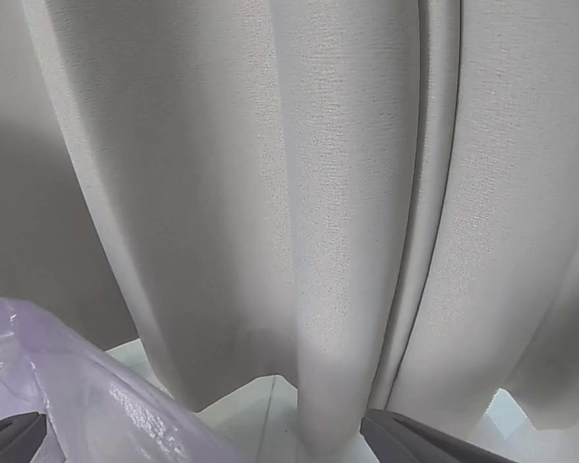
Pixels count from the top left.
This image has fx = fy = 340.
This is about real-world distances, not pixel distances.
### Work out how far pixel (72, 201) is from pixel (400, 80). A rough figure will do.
30 cm

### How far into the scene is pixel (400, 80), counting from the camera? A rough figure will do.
13 cm

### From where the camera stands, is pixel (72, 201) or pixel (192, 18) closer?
pixel (192, 18)

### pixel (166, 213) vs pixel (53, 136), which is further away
pixel (53, 136)

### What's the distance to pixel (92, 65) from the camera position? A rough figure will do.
15 cm

